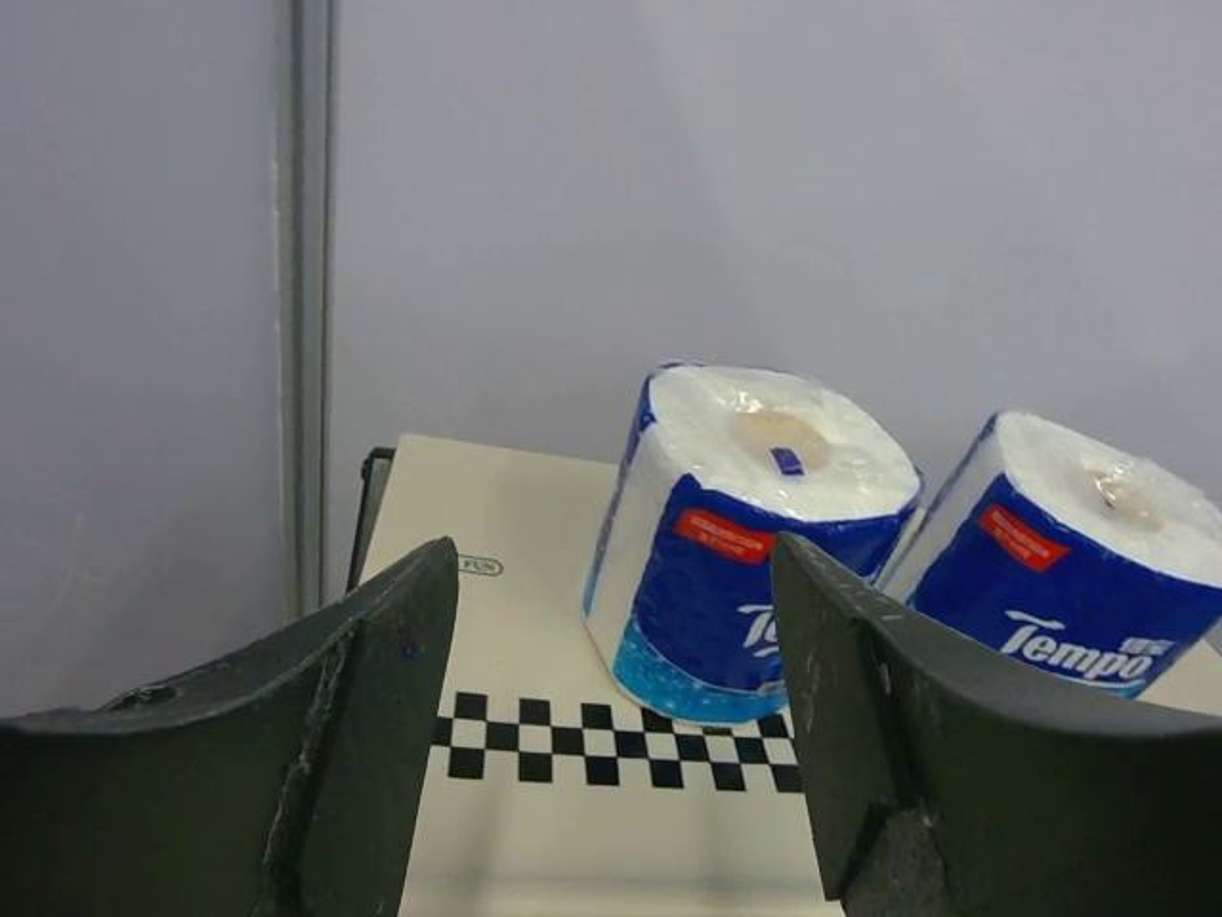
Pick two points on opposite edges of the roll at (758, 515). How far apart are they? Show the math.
True span ≈ 14.5 cm
Edges: (698, 720), (800, 376)
Span in the image = sqrt((800 - 698)^2 + (720 - 376)^2) = 359 px
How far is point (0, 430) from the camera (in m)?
0.323
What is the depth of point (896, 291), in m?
0.552
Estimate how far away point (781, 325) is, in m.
0.571
